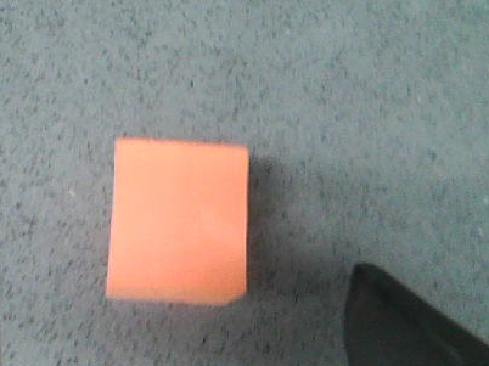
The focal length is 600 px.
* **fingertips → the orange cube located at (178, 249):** 0.132 m
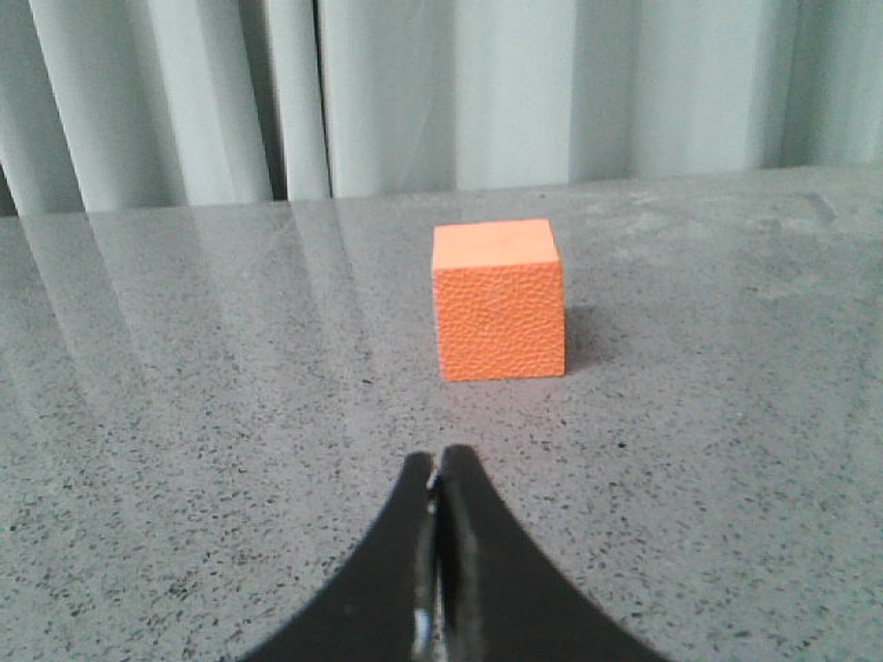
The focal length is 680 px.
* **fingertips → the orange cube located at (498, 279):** 0.194 m
